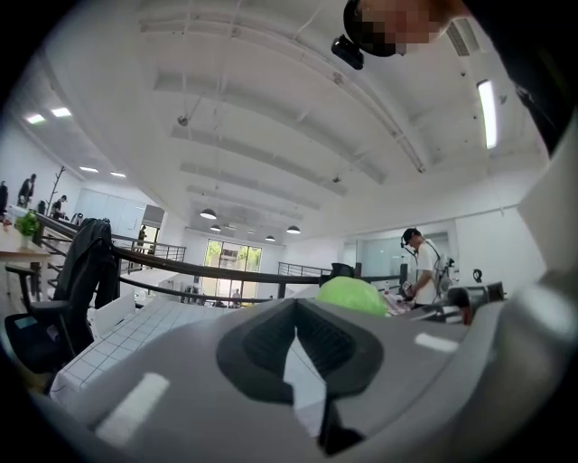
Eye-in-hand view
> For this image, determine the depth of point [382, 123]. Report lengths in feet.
5.3
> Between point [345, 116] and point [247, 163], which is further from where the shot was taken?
point [247, 163]
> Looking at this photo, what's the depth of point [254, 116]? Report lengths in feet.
6.9
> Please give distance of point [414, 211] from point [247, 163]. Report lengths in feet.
14.7
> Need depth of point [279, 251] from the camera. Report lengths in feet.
21.0
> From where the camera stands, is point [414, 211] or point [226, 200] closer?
point [414, 211]
